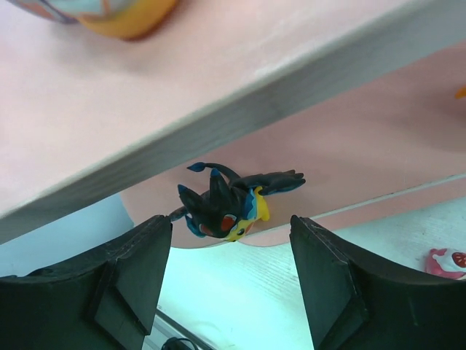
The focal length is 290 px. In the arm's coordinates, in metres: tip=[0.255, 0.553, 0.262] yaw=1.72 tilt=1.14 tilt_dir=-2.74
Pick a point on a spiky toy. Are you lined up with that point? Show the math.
Spiky toy: at (229, 208)
Spot straight below the gripper: (225, 210)
Gap right in the image: about -0.001 m
Gap up in the image: about 0.001 m
Image right, in the arm's axes = (cos(yaw), sin(yaw)) = (cos(1.72), sin(1.72)) = (-0.149, 0.989)
Image up, in the arm's axes = (-sin(yaw), cos(yaw)) = (-0.989, -0.149)
Move = gap right * image right + gap up * image up = -0.001 * (-0.149, 0.989) + 0.001 * (-0.989, -0.149) = (-0.001, -0.001) m
Goal = tip + move = (0.255, 0.553) + (-0.001, -0.001) = (0.254, 0.552) m
Distance to move = sqrt((-0.001)^2 + (-0.001)^2) = 0.001 m
Lined up (within 0.02 m)? 0.001 < 0.02, so yes
